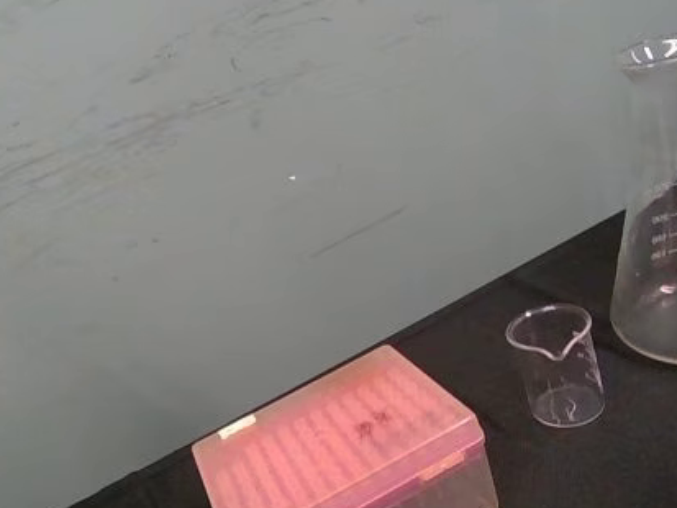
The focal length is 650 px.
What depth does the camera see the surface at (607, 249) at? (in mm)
The camera is 457 mm from the surface at (607, 249).
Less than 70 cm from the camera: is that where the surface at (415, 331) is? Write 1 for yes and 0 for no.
1
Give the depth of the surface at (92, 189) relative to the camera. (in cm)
57.1 cm from the camera.
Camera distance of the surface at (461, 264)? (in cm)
The depth is 74.6 cm.
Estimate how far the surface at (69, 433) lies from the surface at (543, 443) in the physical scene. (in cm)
Roughly 47.7 cm.
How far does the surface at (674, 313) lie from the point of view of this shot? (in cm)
The depth is 32.7 cm.
